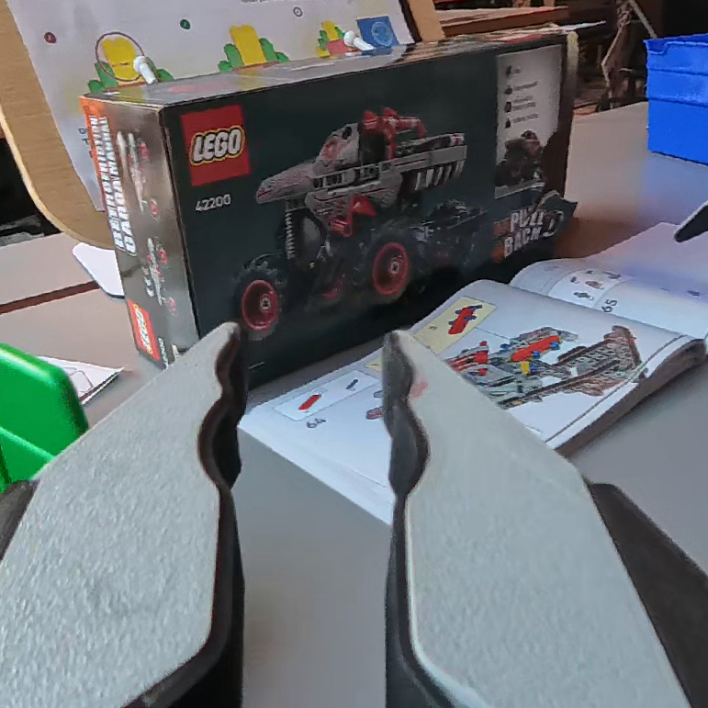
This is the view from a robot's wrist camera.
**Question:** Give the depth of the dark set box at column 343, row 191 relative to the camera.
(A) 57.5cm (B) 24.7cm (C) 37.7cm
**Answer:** (C) 37.7cm

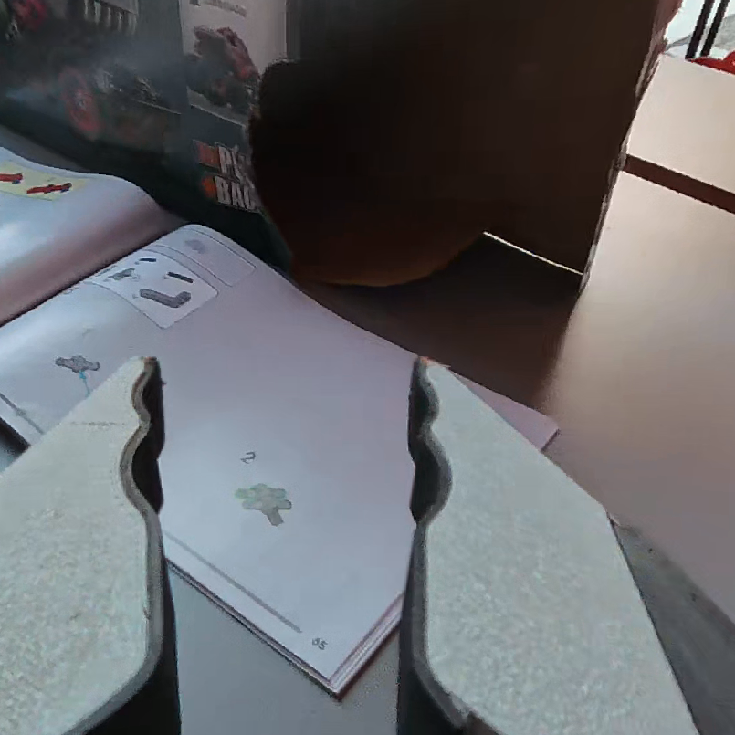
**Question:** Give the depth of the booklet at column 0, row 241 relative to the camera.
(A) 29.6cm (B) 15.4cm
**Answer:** (A) 29.6cm

